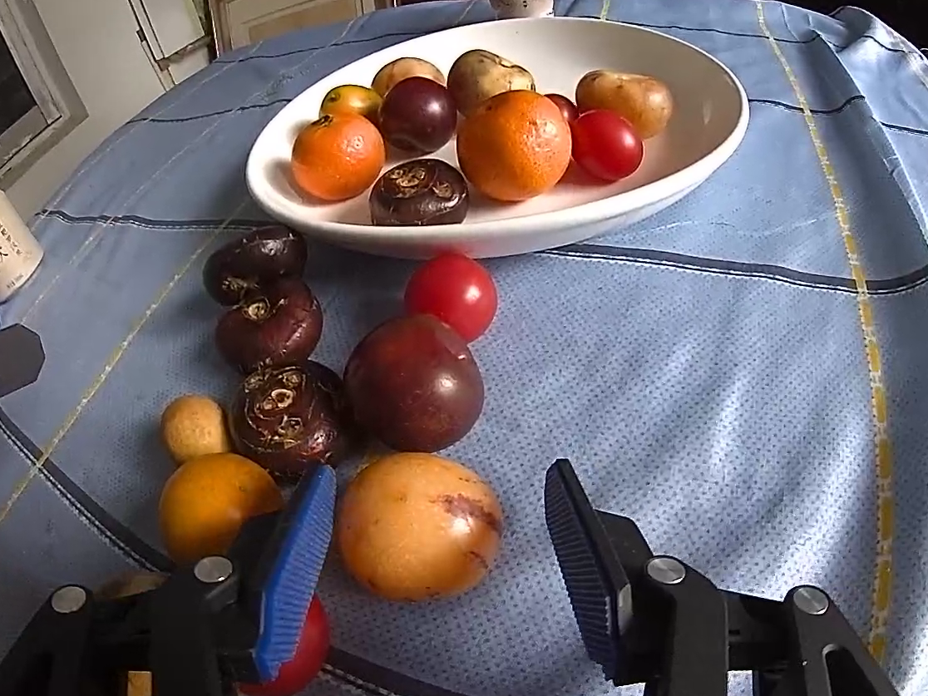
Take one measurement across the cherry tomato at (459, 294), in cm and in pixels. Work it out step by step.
Physical span ≈ 2.9 cm
Endpoints: (413, 273), (495, 311)
Span in the image = √((495 − 413)² + (311 − 273)²) = 90 px
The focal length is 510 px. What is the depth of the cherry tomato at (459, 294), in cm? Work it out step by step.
Depth = focal length × physical span ÷ span in the image = 510 × 2.9 ÷ 90 = 16.4 cm
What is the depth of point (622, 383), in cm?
15.2
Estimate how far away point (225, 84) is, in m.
0.50
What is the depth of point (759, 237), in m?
0.18
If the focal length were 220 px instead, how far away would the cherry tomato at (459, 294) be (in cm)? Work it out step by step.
Depth = focal length × physical span ÷ span in the image = 220 × 2.9 ÷ 90 = 7.1 cm
